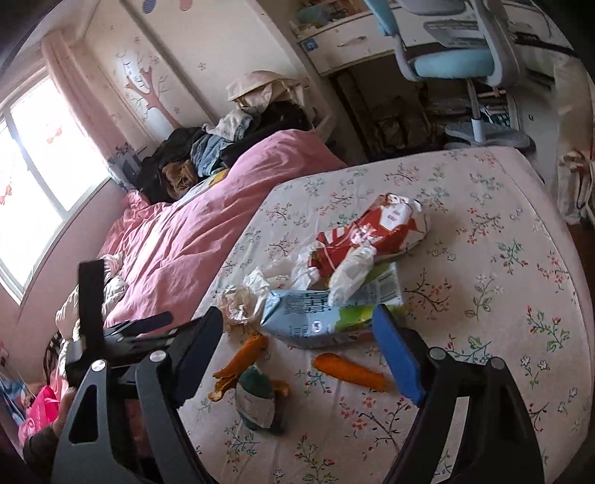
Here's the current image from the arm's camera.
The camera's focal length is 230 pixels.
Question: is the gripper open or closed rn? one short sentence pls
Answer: The gripper is open.

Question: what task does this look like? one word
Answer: Cleaning

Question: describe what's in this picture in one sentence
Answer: A black gripper is over a floral-covered surface with crumpled wrappers and orange peel-like pieces on it, in a cluttered bedroom with a pink bed, a window and a blue desk chair.

Question: Along the viewing direction, how far away is the floral bedsheet at pixel <483, 231>? (in millimetres) A rough figure will do.
Answer: 180

Question: What's the depth of the flattened pale-blue carton at pixel <316, 320> in this frame? (in millimetres) A rough figure will do.
Answer: 185

